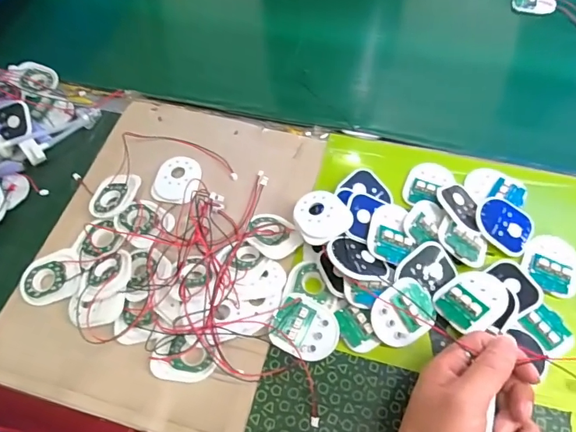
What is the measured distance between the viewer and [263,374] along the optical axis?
371 millimetres

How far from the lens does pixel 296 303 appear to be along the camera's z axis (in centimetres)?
38.3

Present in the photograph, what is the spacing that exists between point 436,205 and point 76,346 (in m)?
0.37

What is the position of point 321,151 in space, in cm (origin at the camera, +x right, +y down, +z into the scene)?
(3.8, -7.3, 49.6)

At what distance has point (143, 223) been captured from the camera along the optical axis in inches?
17.47

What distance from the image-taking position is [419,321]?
0.38 m

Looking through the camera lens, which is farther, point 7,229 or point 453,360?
point 7,229

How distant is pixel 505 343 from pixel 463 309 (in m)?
0.06

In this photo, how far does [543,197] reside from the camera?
448 mm

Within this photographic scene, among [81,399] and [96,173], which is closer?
[81,399]

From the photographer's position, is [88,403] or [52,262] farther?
[52,262]

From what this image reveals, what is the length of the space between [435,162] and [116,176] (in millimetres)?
340

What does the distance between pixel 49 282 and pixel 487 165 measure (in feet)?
1.51

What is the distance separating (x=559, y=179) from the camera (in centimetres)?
45.8

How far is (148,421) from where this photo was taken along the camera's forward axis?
0.36 m

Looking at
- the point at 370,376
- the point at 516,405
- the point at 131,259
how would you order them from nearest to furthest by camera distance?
1. the point at 516,405
2. the point at 370,376
3. the point at 131,259

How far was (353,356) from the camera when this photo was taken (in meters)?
0.38

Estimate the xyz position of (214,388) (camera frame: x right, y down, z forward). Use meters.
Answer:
(-0.061, 0.143, 0.362)

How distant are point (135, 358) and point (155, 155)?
8.55 inches

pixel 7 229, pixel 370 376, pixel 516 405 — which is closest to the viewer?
pixel 516 405

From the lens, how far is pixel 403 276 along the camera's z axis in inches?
15.37

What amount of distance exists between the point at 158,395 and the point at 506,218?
357 millimetres

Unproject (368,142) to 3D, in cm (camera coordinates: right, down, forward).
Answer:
(9.1, -8.3, 49.4)
